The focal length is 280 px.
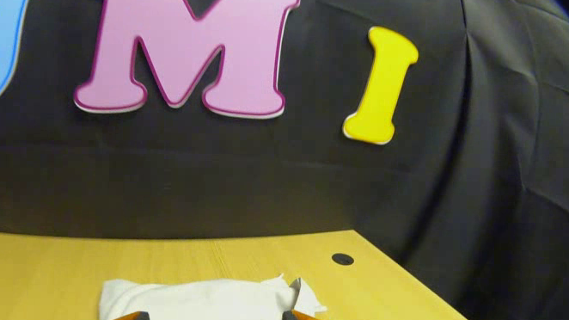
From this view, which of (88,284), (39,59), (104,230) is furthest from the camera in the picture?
(104,230)

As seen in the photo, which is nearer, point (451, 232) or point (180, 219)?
point (180, 219)

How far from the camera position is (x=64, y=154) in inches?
14.24

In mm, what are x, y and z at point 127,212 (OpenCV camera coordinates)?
(-307, 113, 469)

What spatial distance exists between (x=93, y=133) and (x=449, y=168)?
2.982ft

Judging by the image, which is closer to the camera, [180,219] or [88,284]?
[88,284]

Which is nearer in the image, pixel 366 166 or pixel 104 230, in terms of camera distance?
pixel 104 230

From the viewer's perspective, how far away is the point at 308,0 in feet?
1.465

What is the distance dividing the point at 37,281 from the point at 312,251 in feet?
1.950

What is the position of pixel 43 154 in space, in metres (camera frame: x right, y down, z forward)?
(-0.410, -0.028, 0.343)

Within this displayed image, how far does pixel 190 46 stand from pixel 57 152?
12.11 inches

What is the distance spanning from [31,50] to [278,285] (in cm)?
63.6

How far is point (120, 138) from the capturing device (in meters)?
0.398

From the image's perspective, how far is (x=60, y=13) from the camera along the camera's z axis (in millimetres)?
269

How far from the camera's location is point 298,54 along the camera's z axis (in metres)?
0.476

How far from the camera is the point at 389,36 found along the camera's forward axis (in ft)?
1.784

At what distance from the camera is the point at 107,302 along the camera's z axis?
30.5 centimetres

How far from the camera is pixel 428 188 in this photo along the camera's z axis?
0.790 meters

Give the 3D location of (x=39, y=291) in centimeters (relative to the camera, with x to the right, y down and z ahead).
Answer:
(-40.3, 24.5, 27.2)

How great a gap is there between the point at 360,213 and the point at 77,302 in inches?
26.89

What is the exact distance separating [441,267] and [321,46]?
0.755 m

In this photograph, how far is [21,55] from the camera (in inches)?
10.17

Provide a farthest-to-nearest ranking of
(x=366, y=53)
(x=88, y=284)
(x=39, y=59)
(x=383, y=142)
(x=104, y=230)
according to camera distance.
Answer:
(x=383, y=142), (x=366, y=53), (x=104, y=230), (x=88, y=284), (x=39, y=59)
